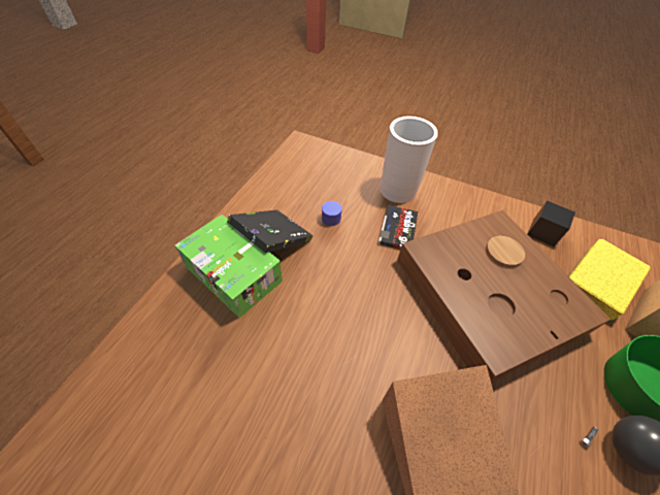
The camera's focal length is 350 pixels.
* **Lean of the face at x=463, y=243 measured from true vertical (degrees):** 90
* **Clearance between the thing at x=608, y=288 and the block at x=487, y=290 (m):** 0.014
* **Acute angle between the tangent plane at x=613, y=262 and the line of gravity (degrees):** 90
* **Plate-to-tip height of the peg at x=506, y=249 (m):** 0.008
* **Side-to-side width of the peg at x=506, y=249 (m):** 0.052
